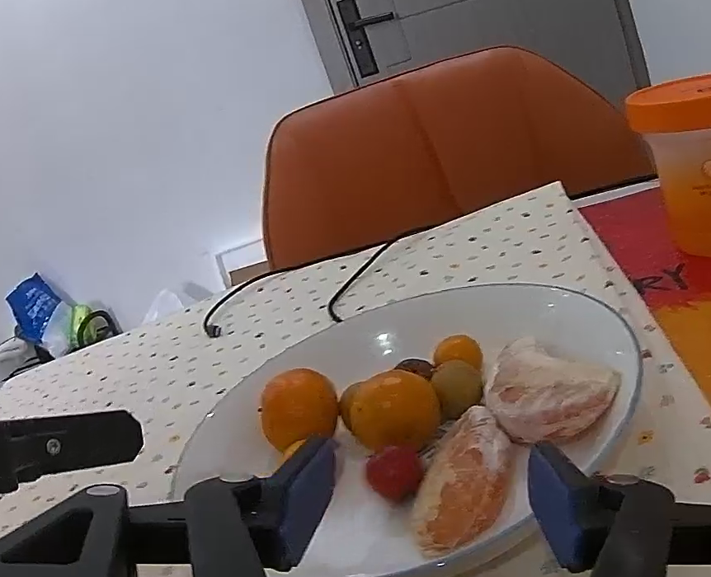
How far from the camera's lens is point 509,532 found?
165 millimetres

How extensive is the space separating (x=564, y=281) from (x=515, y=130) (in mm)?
415

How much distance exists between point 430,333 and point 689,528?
0.855 feet

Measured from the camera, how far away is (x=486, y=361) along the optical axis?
306 mm

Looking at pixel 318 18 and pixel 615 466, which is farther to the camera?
pixel 318 18

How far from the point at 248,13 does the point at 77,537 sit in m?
1.846

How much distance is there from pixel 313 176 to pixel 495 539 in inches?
23.28

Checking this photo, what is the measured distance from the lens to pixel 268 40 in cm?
171.8

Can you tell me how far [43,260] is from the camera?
2.067 meters

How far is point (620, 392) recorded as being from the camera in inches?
8.44

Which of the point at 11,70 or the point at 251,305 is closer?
the point at 251,305

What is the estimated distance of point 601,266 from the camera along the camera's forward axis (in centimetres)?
38.2

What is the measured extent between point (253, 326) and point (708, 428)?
15.35 inches

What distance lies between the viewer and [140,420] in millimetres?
436

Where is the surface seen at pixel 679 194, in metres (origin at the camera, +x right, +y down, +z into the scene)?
(0.206, -0.063, 0.355)

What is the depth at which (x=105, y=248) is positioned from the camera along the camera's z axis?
202.0cm

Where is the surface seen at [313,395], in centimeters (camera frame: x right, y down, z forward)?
(-2.0, 5.0, 29.0)

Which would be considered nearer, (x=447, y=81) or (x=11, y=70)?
(x=447, y=81)

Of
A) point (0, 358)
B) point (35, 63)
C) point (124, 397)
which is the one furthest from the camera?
point (0, 358)

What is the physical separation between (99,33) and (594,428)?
2.007 metres

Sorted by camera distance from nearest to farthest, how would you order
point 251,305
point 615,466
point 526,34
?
point 615,466
point 251,305
point 526,34

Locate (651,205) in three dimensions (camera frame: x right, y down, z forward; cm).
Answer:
(24.6, -7.2, 47.2)

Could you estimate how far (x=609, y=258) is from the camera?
39.6 cm
